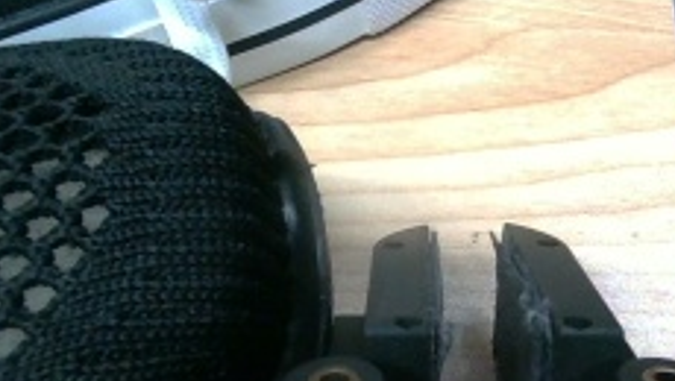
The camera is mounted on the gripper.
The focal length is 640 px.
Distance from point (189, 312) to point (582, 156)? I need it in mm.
90 mm
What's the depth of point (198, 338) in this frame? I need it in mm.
74 mm
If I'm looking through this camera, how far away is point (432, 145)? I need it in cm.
13.6 cm
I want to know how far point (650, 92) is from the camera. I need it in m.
0.138 m
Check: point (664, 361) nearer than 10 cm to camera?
yep
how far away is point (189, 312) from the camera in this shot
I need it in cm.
7.4 cm
